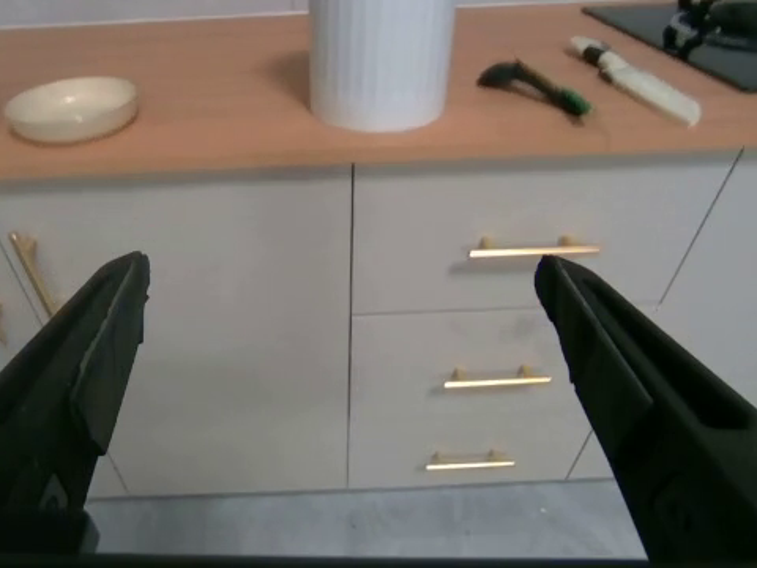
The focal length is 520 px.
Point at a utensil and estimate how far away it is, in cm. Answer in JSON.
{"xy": [79, 100], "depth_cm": 56.0}
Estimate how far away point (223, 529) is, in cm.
96.5
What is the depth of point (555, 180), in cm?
51.4
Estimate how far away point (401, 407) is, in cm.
76.1
